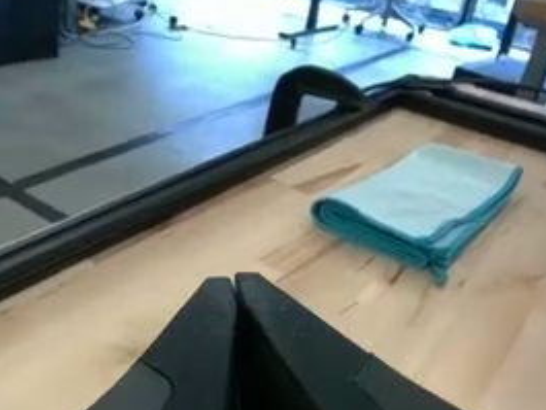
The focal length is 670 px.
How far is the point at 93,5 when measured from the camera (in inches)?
165.19

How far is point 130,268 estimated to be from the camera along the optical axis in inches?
15.95

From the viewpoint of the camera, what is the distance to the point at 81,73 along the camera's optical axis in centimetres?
330.8

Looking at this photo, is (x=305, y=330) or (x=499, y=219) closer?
(x=305, y=330)

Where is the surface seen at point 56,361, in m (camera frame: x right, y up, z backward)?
(-0.107, -0.078, -0.320)

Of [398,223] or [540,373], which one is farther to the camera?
[398,223]

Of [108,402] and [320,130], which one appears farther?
[320,130]

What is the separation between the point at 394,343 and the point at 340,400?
33.8 centimetres

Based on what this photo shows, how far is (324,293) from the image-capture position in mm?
426

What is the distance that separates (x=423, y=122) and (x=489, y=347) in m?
0.404

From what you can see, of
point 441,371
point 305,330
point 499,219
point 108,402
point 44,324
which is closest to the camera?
point 108,402

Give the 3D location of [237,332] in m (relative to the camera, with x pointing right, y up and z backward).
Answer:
(-0.005, -0.016, -0.087)

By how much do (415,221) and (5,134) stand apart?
233.5 centimetres

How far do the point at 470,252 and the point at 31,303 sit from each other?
31.7cm

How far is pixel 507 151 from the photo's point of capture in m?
0.731

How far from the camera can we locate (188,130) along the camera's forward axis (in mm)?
2853

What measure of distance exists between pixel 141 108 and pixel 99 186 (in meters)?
0.851

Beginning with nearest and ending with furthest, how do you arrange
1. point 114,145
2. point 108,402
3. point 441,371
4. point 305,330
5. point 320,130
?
point 108,402
point 305,330
point 441,371
point 320,130
point 114,145

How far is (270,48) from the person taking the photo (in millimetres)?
4367

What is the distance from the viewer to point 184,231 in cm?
45.7

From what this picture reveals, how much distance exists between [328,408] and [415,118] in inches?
29.20

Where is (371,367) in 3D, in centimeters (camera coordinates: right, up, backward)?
(1.0, -1.8, -7.5)

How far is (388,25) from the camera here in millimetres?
5077
